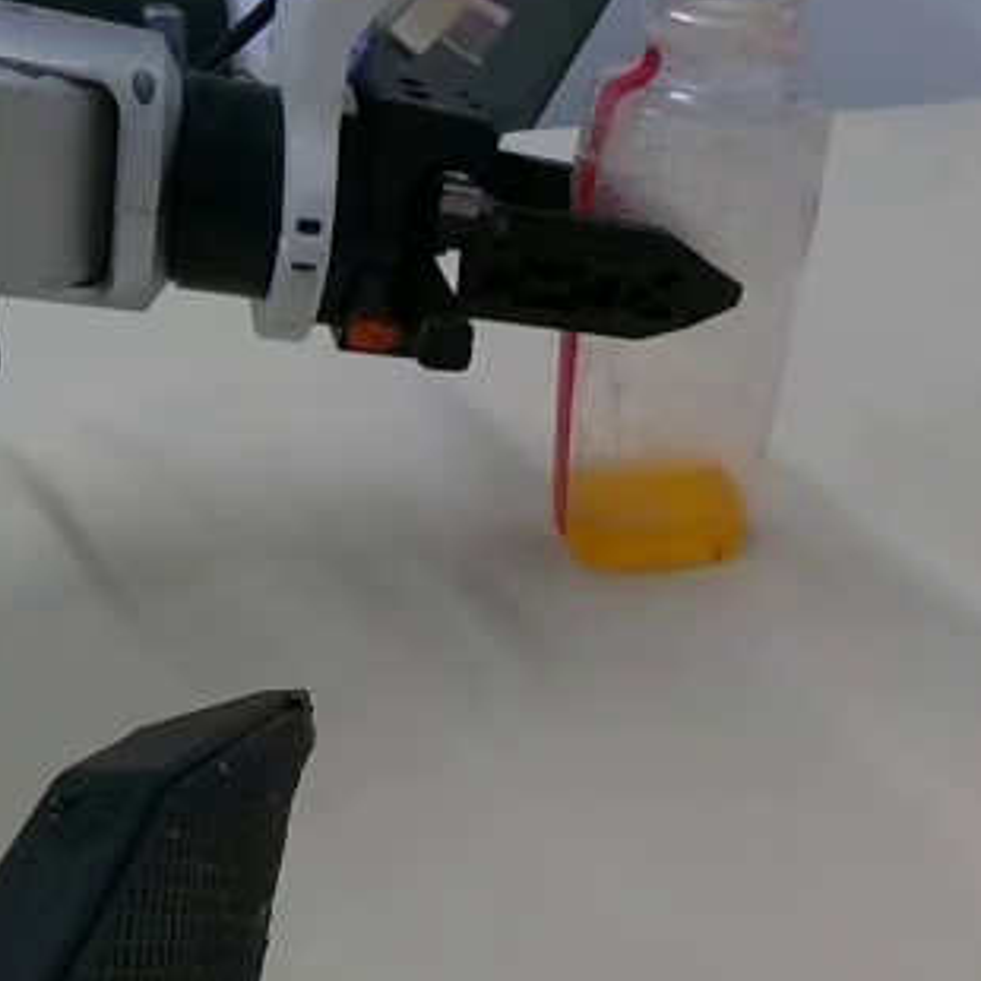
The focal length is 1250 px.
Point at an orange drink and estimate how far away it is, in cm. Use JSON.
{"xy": [653, 520], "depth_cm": 36.8}
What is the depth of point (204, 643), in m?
0.32
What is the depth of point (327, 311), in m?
0.30
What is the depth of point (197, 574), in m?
0.34
